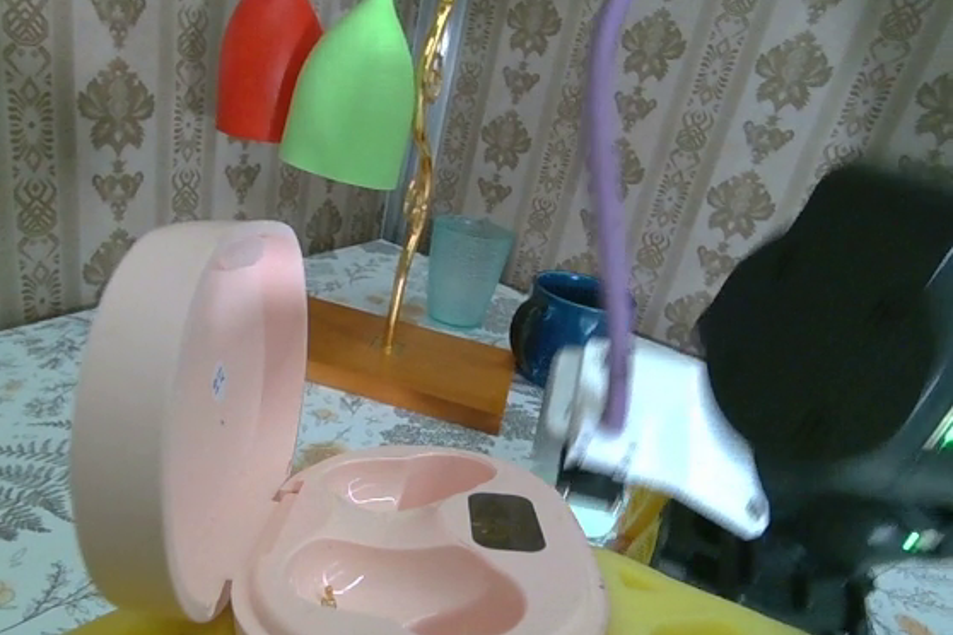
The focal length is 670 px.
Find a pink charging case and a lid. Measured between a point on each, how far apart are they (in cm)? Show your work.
Pink charging case: at (412, 588), depth: about 6.8 cm
Lid: at (192, 466), depth: about 6.6 cm
Offset in the image plane: about 2.5 cm
Depth offset = 6.8 - 6.6 = 0.2 cm
Straight-line distance = sqrt(offset in the image plane^2 + depth offset^2) = sqrt(2.5^2 + 0.2^2) = 2.5 cm
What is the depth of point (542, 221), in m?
0.826
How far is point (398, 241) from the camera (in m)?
0.910
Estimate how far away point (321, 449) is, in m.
0.434
